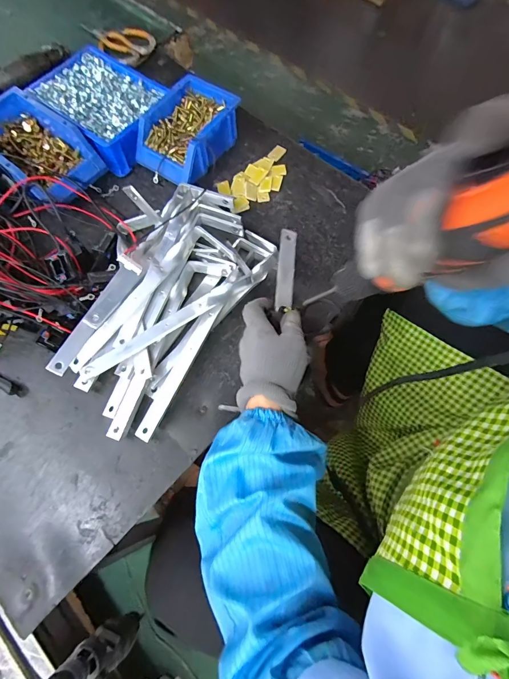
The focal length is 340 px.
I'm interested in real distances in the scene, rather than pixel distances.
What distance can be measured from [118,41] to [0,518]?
826 mm

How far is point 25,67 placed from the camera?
60.5 cm

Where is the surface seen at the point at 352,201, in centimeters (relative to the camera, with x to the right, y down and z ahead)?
(15.0, -21.1, 52.4)

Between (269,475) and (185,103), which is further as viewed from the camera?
(185,103)

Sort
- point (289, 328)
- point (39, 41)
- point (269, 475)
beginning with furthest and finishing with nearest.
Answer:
point (39, 41)
point (289, 328)
point (269, 475)

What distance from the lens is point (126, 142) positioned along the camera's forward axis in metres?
0.533

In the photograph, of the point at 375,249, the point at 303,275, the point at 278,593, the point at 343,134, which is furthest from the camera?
the point at 343,134

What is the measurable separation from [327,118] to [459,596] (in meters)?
2.024

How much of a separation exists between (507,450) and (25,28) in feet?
3.505

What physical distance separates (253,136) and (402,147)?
1297 millimetres

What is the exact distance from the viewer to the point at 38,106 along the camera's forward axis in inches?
20.49

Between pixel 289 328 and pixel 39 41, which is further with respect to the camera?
pixel 39 41

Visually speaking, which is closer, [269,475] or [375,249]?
[375,249]

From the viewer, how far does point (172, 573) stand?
1020 millimetres

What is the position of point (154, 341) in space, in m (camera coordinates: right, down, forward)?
(-0.126, 0.003, 0.429)

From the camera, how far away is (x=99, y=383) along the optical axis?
0.437 metres

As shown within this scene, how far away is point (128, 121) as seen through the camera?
0.537 metres

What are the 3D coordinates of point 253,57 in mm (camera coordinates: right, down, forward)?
(-5, -1536, 1865)

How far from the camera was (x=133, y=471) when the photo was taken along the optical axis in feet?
1.318

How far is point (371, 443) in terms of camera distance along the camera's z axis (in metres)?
0.650

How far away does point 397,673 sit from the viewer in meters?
0.194

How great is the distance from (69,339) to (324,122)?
182.7 cm

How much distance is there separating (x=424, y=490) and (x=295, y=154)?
0.532 m
